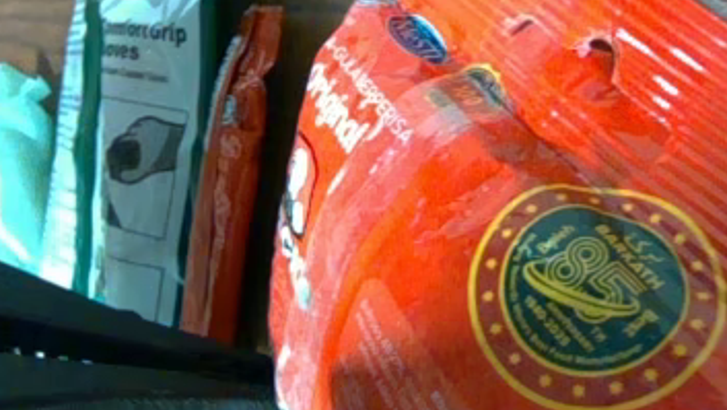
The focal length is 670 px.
### Find the distance between the point at (375, 87) and the camera.
~4.5 inches

### Where along the depth axis is the point at (143, 223), counting from the camera?
~8.2 inches

### Find the depth of the point at (670, 365).
~2.6 inches

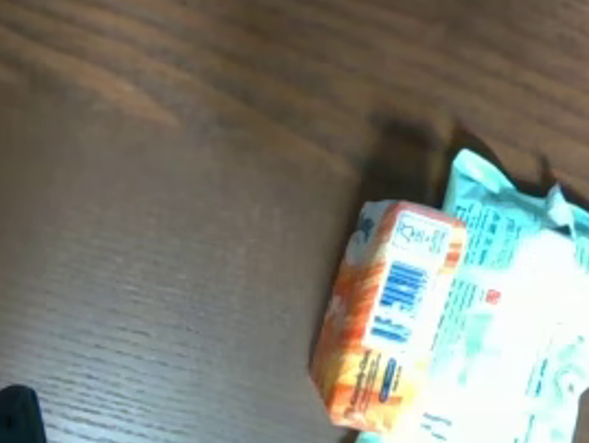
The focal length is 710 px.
### Find the distance between the point at (204, 185) and the camera.
~10.9 inches

### Where along the depth axis is the point at (393, 134), counting from the camera?
~11.1 inches

### Find the depth of the point at (572, 183).
~11.4 inches

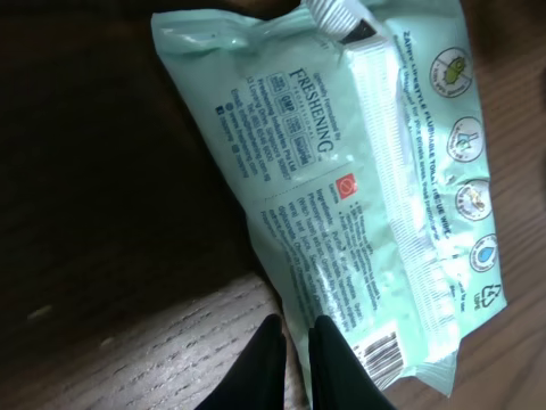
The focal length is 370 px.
### Find the distance between the point at (295, 48) and the camera.
~3.3 inches

### Where along the depth axis is the point at (255, 116), counting from the camera?
~3.2 inches

### Find the depth of the point at (213, 308).
~4.3 inches

